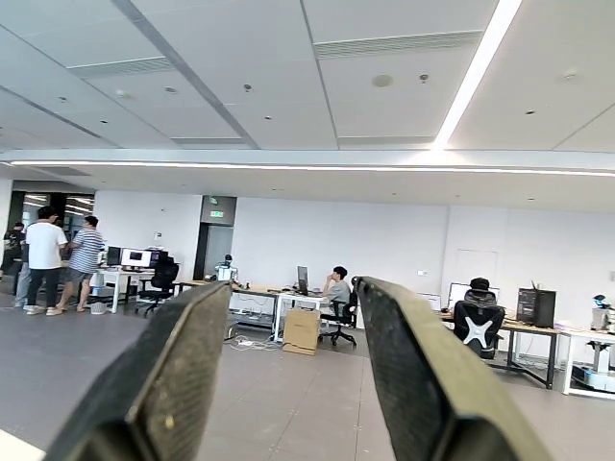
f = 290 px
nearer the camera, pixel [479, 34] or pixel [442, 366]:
pixel [442, 366]
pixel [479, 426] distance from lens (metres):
0.053
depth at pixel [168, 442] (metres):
0.061
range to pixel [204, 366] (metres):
0.074
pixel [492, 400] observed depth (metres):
0.057
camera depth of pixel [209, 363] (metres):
0.079
